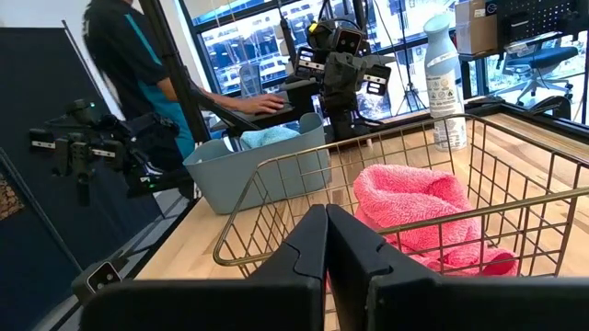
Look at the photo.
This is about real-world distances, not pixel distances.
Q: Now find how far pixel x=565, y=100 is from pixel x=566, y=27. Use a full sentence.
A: In the real scene, pixel x=566, y=27 and pixel x=565, y=100 are separated by 6.4 feet, point to point.
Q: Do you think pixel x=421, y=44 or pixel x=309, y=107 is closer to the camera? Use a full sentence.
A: Between pixel x=421, y=44 and pixel x=309, y=107, the one that comes first in depth is pixel x=309, y=107.
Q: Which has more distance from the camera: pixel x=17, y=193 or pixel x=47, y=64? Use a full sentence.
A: Between pixel x=17, y=193 and pixel x=47, y=64, the one that lies farther from the camera is pixel x=47, y=64.
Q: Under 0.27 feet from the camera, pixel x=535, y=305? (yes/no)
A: yes
